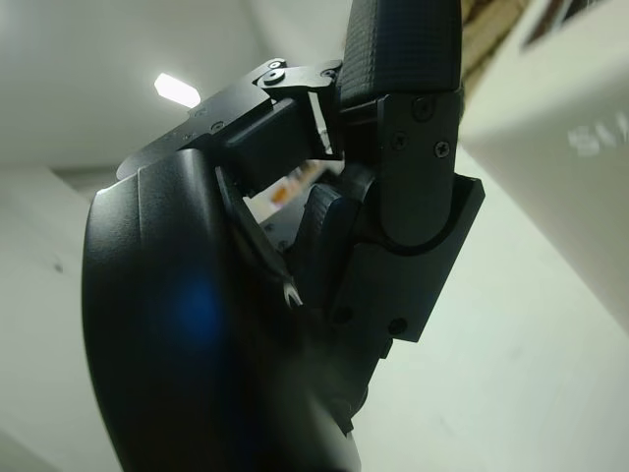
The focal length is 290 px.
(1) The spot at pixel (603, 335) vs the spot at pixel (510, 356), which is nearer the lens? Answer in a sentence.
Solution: It's the spot at pixel (603, 335).
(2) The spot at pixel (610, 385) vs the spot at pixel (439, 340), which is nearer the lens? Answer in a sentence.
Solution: It's the spot at pixel (610, 385).
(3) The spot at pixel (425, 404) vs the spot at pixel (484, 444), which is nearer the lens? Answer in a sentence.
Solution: It's the spot at pixel (484, 444).
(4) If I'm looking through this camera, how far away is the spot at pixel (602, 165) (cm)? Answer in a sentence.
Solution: That's 8.1 centimetres.
